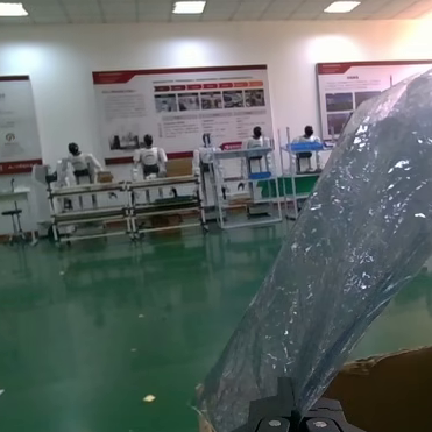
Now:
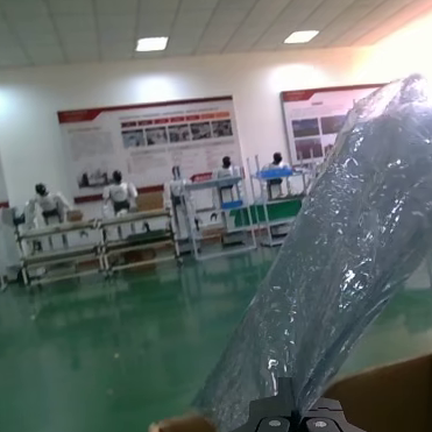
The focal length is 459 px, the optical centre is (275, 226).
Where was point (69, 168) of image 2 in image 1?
[101, 129]
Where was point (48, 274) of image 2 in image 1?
[77, 232]
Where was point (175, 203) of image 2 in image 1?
[203, 170]
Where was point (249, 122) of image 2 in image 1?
[282, 93]
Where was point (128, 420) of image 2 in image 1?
[150, 379]
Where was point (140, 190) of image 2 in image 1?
[170, 155]
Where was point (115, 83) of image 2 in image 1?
[151, 46]
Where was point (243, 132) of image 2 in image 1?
[276, 102]
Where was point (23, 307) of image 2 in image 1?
[52, 263]
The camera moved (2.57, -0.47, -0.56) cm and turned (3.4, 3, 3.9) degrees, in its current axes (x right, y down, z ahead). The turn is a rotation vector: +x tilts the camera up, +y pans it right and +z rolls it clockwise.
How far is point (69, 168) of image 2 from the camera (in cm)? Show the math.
Same point in image 1: (101, 129)
Lens distortion: small
Corrected for the turn = (101, 129) rotated by (-3.4, -3, -3.9) degrees = (69, 168)
Shift in x = 69 − 69 = 0 px, too small to triangulate
Depth by eye ≈ 690.2 cm
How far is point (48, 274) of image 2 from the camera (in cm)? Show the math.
Same point in image 1: (77, 232)
Lens distortion: small
Corrected for the turn = (77, 232) rotated by (-3.4, -3, -3.9) degrees = (49, 274)
Shift in x = 49 − 48 = 1 px, too small to triangulate
Depth by eye ≈ 613.1 cm
